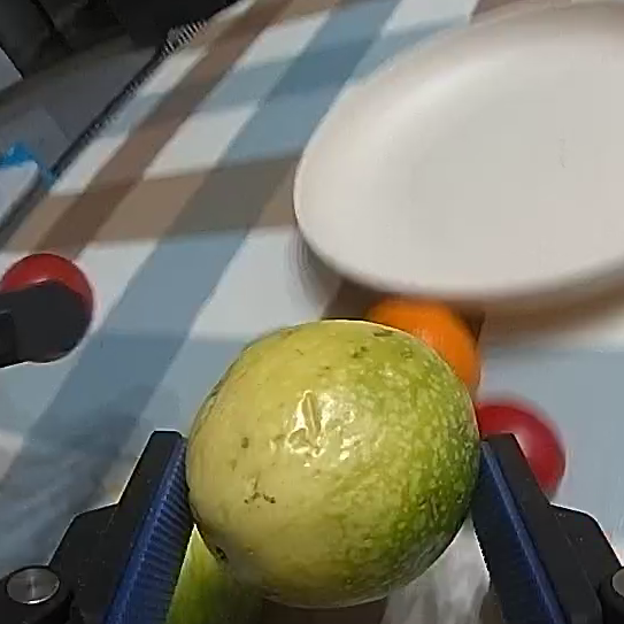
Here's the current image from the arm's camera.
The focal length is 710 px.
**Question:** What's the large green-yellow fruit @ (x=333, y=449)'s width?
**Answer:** Close to 4.4 cm.

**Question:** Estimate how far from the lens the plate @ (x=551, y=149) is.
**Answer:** Around 27.7 cm.

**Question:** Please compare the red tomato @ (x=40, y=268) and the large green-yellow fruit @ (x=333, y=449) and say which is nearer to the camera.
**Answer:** Looks like the large green-yellow fruit.

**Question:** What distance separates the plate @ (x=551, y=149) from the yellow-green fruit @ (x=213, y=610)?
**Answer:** About 21.5 cm apart.

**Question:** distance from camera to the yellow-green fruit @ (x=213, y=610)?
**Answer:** The yellow-green fruit @ (x=213, y=610) sits about 16.0 cm away.

